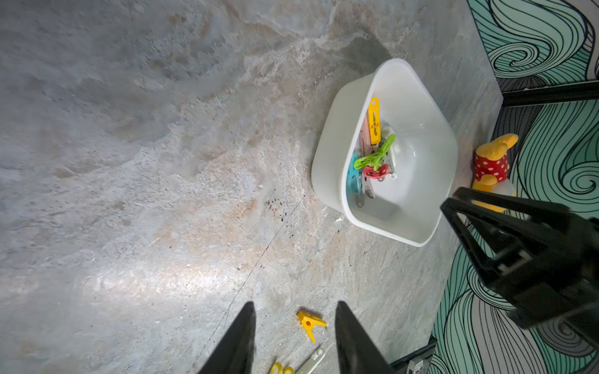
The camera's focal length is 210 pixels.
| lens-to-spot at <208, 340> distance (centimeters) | 21.6 |
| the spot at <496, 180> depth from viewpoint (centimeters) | 51.9 |
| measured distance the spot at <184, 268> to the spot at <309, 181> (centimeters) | 15.4 |
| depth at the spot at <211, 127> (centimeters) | 18.1 |
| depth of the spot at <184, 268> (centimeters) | 19.0 |
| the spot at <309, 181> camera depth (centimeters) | 25.4 |
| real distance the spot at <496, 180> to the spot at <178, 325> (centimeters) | 70.3 |
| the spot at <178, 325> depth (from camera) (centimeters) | 19.6 |
